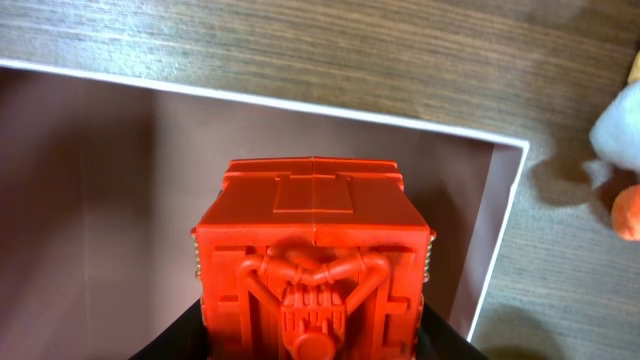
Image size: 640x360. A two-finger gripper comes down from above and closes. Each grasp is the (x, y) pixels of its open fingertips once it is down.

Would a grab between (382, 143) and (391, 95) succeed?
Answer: Yes

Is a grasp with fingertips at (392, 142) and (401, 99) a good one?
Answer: Yes

